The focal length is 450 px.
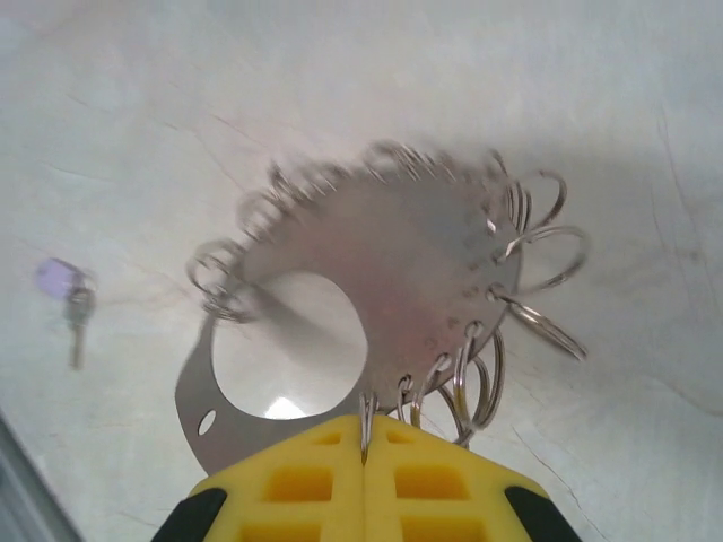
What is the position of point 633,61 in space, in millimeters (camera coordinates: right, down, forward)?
(111, -84, 176)

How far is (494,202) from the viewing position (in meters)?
0.182

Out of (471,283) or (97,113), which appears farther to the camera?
(97,113)

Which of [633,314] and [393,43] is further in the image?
[393,43]

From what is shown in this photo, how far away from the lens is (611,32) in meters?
0.181

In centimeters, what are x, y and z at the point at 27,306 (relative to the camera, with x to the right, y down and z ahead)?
(-23.2, 2.4, 31.0)

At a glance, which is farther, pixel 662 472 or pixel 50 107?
pixel 50 107

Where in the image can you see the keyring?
(418, 260)

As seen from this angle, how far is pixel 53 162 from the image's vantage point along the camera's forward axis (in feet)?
1.080

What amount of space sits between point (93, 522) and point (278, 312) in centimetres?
16.5

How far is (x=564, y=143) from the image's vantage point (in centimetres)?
18.1

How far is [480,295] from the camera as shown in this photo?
0.166m

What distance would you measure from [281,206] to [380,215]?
6.1cm

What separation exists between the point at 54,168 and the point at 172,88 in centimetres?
11.9

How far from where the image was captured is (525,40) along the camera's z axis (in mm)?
196

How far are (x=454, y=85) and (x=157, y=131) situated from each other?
0.193 meters

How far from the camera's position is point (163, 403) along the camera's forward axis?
243 millimetres

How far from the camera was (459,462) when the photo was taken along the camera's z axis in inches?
2.75
